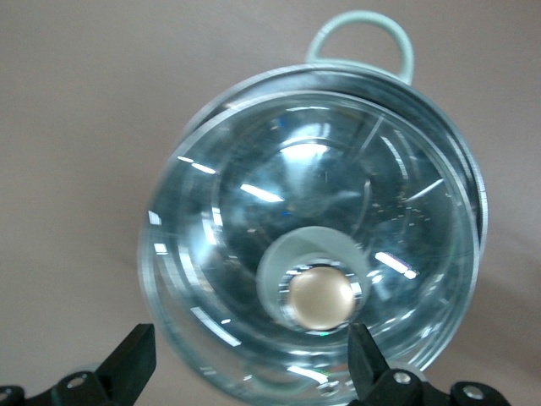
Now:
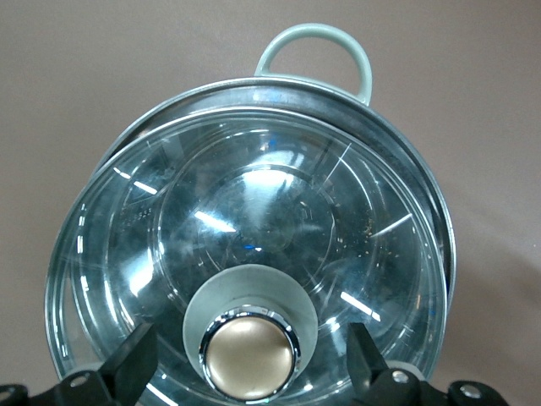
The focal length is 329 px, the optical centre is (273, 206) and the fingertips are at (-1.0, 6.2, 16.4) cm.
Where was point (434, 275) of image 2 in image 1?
[465, 235]
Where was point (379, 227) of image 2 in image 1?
[412, 192]
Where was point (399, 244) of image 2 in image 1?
[431, 208]
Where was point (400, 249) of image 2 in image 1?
[432, 212]
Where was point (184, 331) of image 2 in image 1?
[264, 283]
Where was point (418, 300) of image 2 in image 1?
[450, 258]
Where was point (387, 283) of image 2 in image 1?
[420, 243]
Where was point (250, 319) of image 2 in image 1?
[320, 269]
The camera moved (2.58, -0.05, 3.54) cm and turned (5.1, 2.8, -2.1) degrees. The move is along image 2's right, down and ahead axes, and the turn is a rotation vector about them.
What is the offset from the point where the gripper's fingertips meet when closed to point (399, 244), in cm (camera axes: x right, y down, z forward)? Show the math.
Same point in image 1: (431, 208)
Lens distortion: small, but there's too little parallax to triangulate reliably
Estimated depth ≈ 16.7 cm
Right of the camera = (x - centre x) · depth / focal length = (399 - 273) · 16.7 / 329 = 6.4 cm
Down from the camera = (y - centre y) · depth / focal length = (244 - 206) · 16.7 / 329 = 1.9 cm
From the fingertips = (right, down, depth) - fingertips = (6.4, 1.9, 16.7) - (-1.0, 6.2, 16.4) = (7.4, -4.3, 0.3) cm
Would the fingertips close on that exact spot? no
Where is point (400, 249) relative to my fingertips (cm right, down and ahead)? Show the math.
Same point in image 1: (432, 212)
Lens distortion: small, but there's too little parallax to triangulate reliably
Estimated depth ≈ 16.8 cm
Right of the camera = (x - centre x) · depth / focal length = (400 - 273) · 16.8 / 329 = 6.5 cm
Down from the camera = (y - centre y) · depth / focal length = (249 - 206) · 16.8 / 329 = 2.2 cm
From the fingertips = (right, down, depth) - fingertips = (6.5, 2.2, 16.8) - (-1.0, 6.2, 16.4) = (7.5, -4.0, 0.4) cm
Would the fingertips close on that exact spot? no
